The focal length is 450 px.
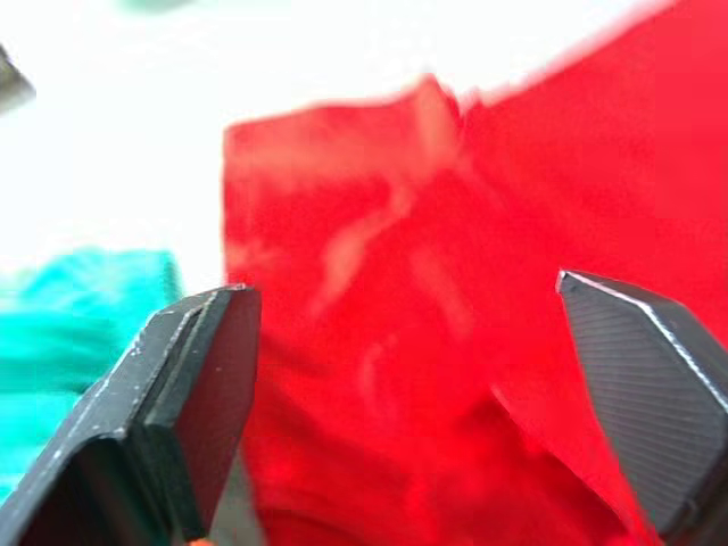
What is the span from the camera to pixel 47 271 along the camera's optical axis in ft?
0.550

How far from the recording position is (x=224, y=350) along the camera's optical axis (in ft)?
0.239

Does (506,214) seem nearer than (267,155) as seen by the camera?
Yes

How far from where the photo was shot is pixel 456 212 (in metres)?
0.180

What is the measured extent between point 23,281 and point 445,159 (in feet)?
0.575

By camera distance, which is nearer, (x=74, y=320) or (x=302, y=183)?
(x=74, y=320)

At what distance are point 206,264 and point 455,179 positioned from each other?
4.36 inches

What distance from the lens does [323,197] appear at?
0.634 ft

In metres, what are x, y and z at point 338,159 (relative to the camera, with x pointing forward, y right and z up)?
(0.204, -0.012, 0.051)

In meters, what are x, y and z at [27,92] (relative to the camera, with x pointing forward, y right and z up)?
(0.259, -0.198, 0.105)

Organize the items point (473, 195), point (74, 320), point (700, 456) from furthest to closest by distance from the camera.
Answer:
point (473, 195), point (74, 320), point (700, 456)

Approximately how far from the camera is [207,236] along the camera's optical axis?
201 mm

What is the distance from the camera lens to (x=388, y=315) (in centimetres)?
15.0

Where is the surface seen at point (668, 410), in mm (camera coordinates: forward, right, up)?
(66, 45, -21)

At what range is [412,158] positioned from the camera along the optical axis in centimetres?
20.1

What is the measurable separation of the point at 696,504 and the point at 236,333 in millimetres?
75

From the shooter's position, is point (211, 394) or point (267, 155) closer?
point (211, 394)

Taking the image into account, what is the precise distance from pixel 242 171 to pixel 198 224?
35mm

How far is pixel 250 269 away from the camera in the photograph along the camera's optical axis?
0.566 feet

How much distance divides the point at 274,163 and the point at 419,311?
111 millimetres

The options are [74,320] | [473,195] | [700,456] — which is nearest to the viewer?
[700,456]

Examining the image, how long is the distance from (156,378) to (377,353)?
0.087 metres

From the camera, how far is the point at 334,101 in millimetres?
246
